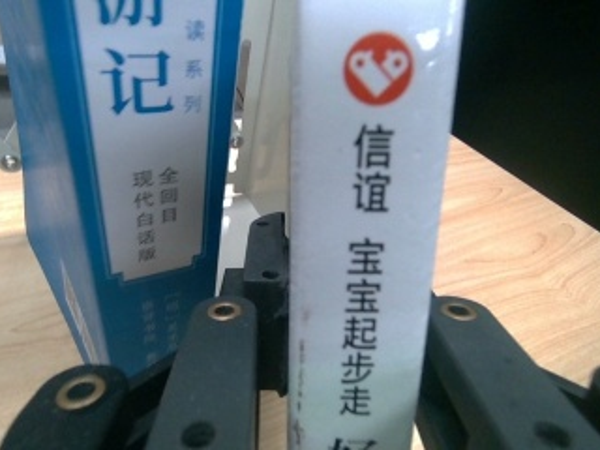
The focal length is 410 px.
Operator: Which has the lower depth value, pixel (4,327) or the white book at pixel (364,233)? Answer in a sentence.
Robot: Between pixel (4,327) and the white book at pixel (364,233), the one closer to the camera is the white book at pixel (364,233).
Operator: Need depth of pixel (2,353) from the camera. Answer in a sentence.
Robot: Pixel (2,353) appears at a camera distance of 18.2 cm.
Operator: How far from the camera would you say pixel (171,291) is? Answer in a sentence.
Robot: The distance between the lens and pixel (171,291) is 8.3 cm.
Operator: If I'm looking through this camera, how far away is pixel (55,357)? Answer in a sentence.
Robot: Along the camera's viewing axis, pixel (55,357) is 18.6 cm out.
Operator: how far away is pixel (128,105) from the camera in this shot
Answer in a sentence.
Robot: Pixel (128,105) sits 6.2 cm from the camera.
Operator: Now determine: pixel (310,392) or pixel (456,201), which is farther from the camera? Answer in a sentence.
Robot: Comparing pixel (456,201) and pixel (310,392), the more distant object is pixel (456,201).
